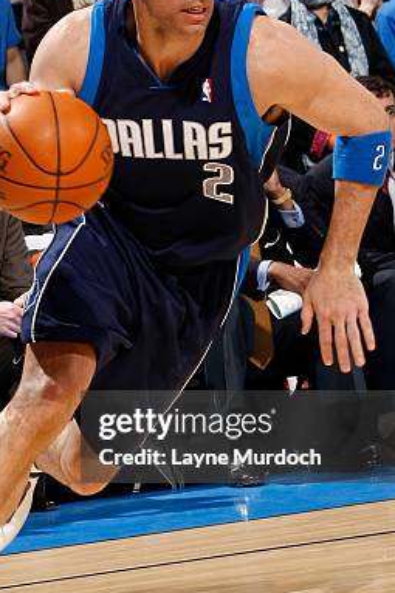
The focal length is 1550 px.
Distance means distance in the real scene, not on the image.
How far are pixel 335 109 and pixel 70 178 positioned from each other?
0.85 meters

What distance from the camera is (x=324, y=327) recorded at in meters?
4.27

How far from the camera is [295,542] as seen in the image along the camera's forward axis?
5.95 metres

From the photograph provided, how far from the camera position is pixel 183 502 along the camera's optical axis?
286 inches

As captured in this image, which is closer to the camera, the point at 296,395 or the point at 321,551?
the point at 321,551

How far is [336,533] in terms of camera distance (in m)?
6.10

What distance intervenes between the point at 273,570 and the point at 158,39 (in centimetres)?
200

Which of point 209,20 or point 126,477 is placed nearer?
point 209,20

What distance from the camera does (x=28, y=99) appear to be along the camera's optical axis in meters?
3.93

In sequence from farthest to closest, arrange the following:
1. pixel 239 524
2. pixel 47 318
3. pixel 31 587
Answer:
pixel 239 524 > pixel 31 587 > pixel 47 318

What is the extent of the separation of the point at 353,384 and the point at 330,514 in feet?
4.56

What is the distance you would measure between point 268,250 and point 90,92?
3515 millimetres

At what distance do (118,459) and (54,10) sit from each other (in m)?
2.92

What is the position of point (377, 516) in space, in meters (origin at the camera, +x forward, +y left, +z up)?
(6.43, -0.74, -0.91)

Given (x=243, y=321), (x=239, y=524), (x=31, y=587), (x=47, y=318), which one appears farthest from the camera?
(x=243, y=321)

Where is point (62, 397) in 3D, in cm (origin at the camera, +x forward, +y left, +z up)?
(403, 35, -26)

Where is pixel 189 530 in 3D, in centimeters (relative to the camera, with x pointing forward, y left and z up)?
(647, 3, -98)

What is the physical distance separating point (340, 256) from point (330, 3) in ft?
16.0

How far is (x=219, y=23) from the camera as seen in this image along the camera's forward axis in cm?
435

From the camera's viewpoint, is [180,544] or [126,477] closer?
[180,544]

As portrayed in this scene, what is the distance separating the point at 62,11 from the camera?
9.17 meters

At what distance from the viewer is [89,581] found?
5.44 m

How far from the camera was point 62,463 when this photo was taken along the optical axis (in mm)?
4727
